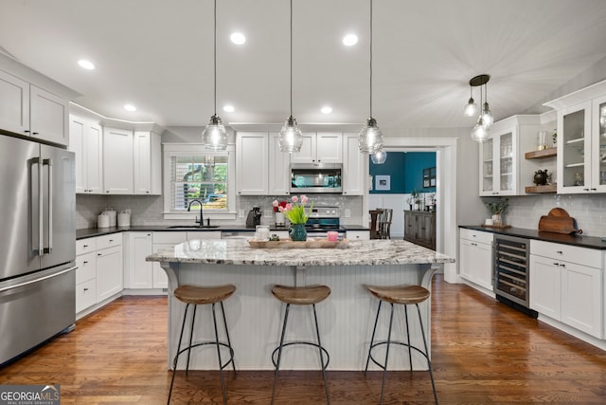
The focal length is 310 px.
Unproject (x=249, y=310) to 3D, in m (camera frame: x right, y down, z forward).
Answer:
(-0.42, 0.85, 2.42)

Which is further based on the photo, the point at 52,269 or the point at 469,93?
the point at 469,93

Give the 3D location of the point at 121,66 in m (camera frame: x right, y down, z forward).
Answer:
(-2.00, -1.49, 3.38)

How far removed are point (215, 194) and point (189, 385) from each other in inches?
127

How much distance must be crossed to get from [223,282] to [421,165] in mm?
8229

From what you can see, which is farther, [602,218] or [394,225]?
[394,225]

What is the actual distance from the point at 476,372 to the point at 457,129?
3790mm

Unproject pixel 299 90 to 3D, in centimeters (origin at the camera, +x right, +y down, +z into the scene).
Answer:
(-4, -142, 389)

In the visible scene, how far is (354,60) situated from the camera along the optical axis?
3.32m

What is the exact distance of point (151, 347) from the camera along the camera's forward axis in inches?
111

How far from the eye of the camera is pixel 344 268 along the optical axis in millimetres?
2406

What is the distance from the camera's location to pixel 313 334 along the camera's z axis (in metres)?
2.41

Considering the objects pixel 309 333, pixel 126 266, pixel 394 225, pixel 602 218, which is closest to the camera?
pixel 309 333

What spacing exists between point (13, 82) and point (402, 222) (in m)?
10.2

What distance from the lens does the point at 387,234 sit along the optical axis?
7879mm

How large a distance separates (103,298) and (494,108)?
5907 millimetres

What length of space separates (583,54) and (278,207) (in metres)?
3.68

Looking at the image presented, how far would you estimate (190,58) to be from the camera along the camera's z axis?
3.27 meters

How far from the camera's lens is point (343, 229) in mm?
4395

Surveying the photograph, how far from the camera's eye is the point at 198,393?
216cm

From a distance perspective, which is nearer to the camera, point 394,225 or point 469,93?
point 469,93

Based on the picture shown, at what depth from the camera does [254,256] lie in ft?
7.12

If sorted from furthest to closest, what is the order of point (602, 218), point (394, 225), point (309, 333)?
point (394, 225)
point (602, 218)
point (309, 333)
